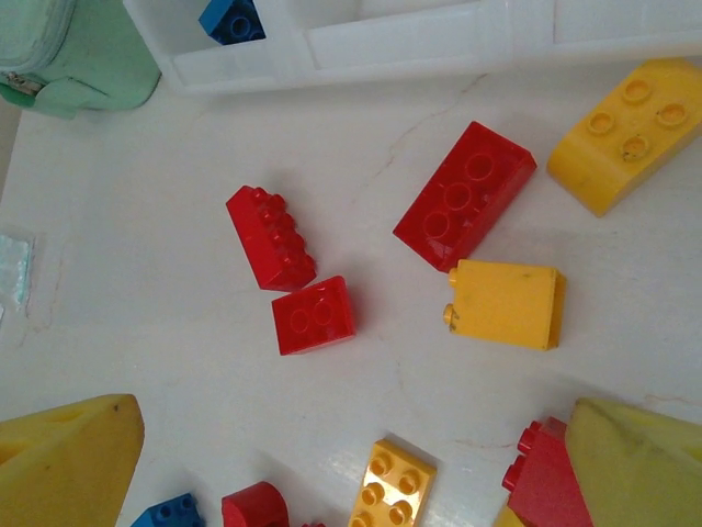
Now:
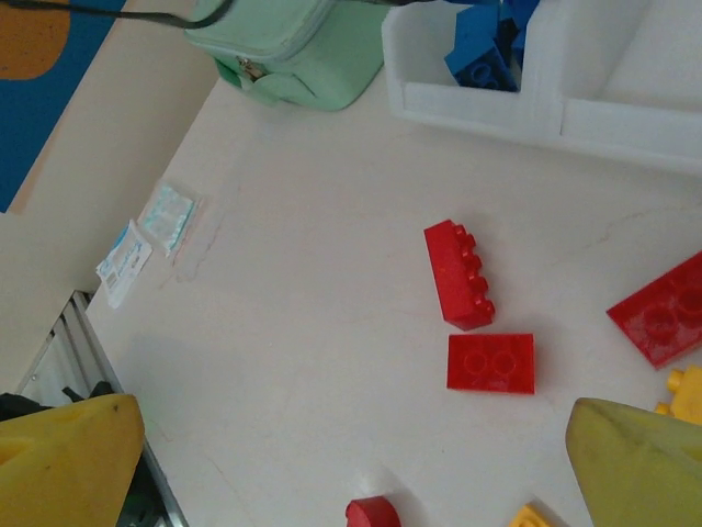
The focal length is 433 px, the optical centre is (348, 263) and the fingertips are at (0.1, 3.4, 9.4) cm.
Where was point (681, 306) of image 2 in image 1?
[449, 206]
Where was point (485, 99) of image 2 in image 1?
[245, 52]
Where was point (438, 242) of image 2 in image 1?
[239, 211]
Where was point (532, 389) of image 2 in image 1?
[351, 329]
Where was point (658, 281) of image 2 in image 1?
[427, 187]
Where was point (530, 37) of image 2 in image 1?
out of view
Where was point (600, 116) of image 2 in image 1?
[340, 39]
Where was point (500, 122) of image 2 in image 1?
[265, 72]
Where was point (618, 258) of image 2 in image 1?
[404, 176]
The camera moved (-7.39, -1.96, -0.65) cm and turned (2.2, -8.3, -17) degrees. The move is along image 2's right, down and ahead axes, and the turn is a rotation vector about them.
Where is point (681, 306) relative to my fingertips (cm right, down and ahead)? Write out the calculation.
Match in image 1: (449, 206)
Lens distortion: small
Corrected for the turn = (449, 206) rotated by (-2.2, 8.3, 17) degrees = (527, 263)
Parallax in x = 527 - 681 = -154 px
Pixels from centre = 527 - 348 = 179 px
Depth = (focal length × move right - pixels from centre × move ahead) / parallax = (433 × (-7.39) - 179 × (-0.65)) / (-154) = (-3199.87 - (-116.35)) / (-154) = -3083.52 / (-154) = 20.0 cm
Right of the camera ≈ 15.6 cm
Down from the camera ≈ 2.0 cm
From the fingertips = (right, down, depth) - fingertips = (15.6, 2.0, 20.0) - (0.1, 3.4, 9.4) = (15.5, -1.4, 10.6) cm
Is that point where the fingertips would close? no
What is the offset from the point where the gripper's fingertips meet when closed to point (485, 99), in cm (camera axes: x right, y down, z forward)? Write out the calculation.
Match in image 1: (245, 52)
Lens distortion: small
Corrected for the turn = (245, 52) rotated by (-2.2, 8.3, 17) degrees = (371, 64)
Parallax in x = 371 - 485 = -114 px
Pixels from centre = 371 - 348 = 23 px
Depth = (focal length × move right - pixels from centre × move ahead) / parallax = (433 × (-7.39) - 23 × (-0.65)) / (-114) = (-3199.87 - (-14.95)) / (-114) = -3184.92 / (-114) = 27.9 cm
Right of the camera ≈ 8.9 cm
Down from the camera ≈ -10.7 cm
From the fingertips = (right, down, depth) - fingertips = (8.9, -10.7, 27.9) - (0.1, 3.4, 9.4) = (8.8, -14.1, 18.5) cm
Is that point where the fingertips would close? no
